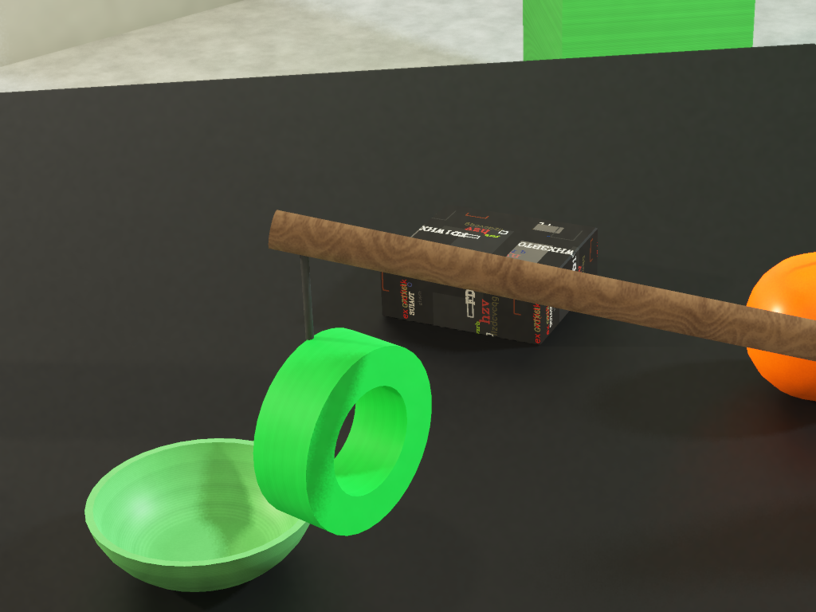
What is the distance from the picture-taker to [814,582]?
63.1 cm

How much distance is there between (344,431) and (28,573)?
0.153m

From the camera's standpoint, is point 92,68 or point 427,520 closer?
point 427,520

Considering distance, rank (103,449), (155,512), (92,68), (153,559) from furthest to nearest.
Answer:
1. (92,68)
2. (103,449)
3. (155,512)
4. (153,559)

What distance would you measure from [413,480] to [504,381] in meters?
0.090

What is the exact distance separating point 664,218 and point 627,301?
491mm

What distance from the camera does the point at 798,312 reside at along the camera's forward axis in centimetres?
71.7

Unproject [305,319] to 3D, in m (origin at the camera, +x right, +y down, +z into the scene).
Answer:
(-0.028, 0.004, 0.470)

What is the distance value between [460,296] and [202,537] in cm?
20.3

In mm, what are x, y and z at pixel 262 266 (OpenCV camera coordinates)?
(-76, -20, 893)

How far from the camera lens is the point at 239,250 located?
0.912m

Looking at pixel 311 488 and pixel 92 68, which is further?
pixel 92 68

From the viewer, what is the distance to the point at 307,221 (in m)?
0.456

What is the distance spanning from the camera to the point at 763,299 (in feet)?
2.400

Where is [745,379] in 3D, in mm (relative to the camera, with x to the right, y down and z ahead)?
(151, 33, 768)

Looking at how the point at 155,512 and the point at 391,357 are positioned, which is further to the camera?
the point at 155,512

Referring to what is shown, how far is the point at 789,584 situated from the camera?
63.1 cm

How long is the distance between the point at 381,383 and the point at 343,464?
1.36 inches

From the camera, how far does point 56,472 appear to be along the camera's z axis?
71.8cm

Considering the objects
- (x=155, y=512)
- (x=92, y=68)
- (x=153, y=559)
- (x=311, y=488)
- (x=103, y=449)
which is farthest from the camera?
(x=92, y=68)

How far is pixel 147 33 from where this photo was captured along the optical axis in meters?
3.398

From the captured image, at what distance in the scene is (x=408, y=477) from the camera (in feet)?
1.626

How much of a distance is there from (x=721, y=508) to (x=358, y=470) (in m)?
0.233
